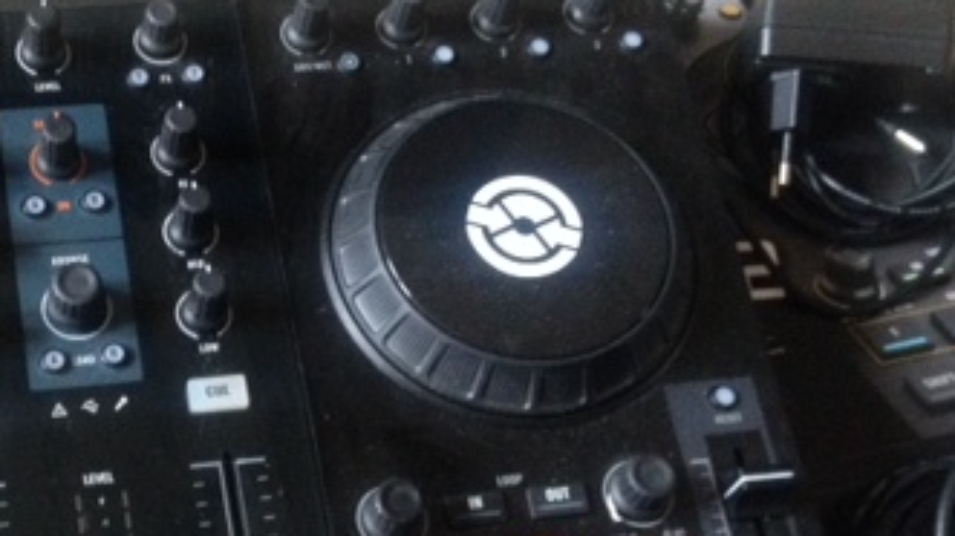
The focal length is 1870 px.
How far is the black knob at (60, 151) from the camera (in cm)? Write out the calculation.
Opposite edges: (57, 110), (57, 182)
Physical size ≈ 2.3 cm
Apparent size = 182 - 110 = 72 px
Distance = focal length × physical size / apparent size = 1870 × 2.3 / 72 = 59.7 cm
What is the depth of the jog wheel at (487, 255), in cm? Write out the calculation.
Opposite edges: (325, 262), (694, 262)
Physical size ≈ 12.0 cm
Apparent size = 694 - 325 = 369 px
Distance = focal length × physical size / apparent size = 1870 × 12.0 / 369 = 60.8 cm
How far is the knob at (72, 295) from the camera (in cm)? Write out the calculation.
Opposite edges: (76, 261), (76, 338)
Physical size ≈ 2.5 cm
Apparent size = 338 - 261 = 77 px
Distance = focal length × physical size / apparent size = 1870 × 2.5 / 77 = 60.7 cm
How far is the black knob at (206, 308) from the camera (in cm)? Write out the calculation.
Opposite edges: (203, 267), (203, 342)
Physical size ≈ 2.4 cm
Apparent size = 342 - 267 = 75 px
Distance = focal length × physical size / apparent size = 1870 × 2.4 / 75 = 59.8 cm
